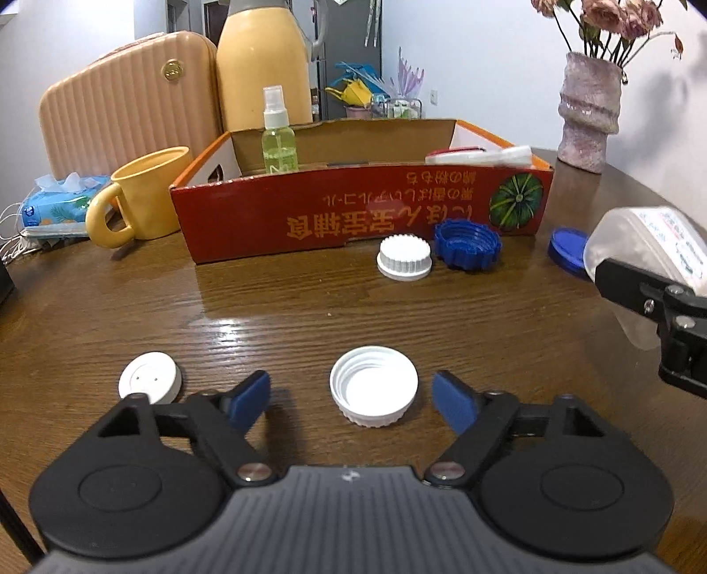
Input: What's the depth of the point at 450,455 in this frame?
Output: 0.066 m
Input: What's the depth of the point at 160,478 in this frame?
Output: 0.050 m
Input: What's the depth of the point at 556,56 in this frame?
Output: 0.670 m
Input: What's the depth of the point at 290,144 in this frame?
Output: 0.282 m
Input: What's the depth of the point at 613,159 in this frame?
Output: 0.591 m
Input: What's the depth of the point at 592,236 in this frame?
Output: 0.126 m
